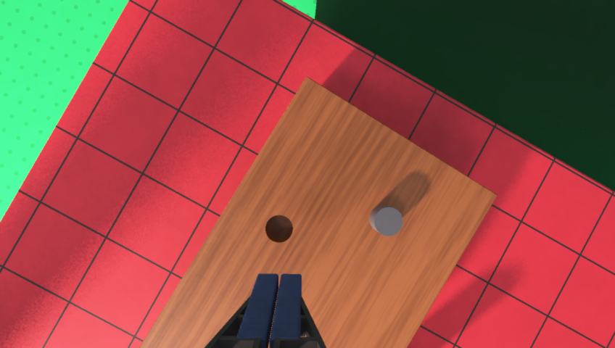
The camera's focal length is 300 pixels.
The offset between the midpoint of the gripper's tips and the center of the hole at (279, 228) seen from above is 0.014m.
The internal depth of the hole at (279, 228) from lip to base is 0.013m.
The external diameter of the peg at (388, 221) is 0.016m.
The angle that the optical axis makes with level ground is 88 deg.
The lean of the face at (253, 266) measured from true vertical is 90 deg.
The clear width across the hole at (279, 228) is 0.016m.
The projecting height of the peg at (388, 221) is 0.011m.
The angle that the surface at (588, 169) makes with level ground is 90 deg.
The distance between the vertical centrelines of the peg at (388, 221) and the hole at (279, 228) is 0.060m.
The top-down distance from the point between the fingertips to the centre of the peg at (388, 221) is 0.060m.
